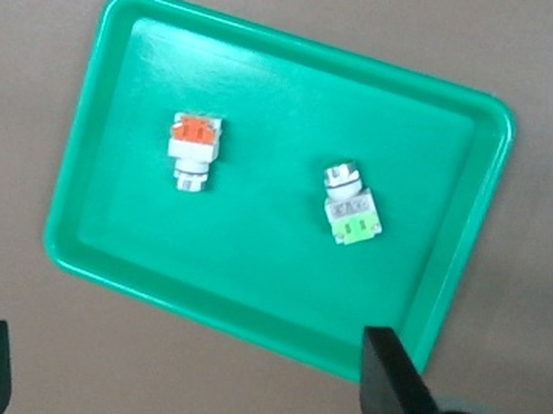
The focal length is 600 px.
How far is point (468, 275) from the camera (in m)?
0.487
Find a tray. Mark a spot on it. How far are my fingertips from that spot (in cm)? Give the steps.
Where the fingertips would meet: at (186, 361), depth ≈ 16.4 cm
Tray: at (113, 238), depth ≈ 54.1 cm
Forward = object depth − fingertip depth = 54.1 − 16.4 = 37.7 cm
Right of the fingertips ≈ -9.0 cm
Down from the fingertips ≈ 3.1 cm
Total distance = √(forward² + right² + down²) = √(37.7² + (-9.0)² + 3.1²) = 38.9 cm
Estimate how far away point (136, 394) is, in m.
0.553
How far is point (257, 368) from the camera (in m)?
0.529
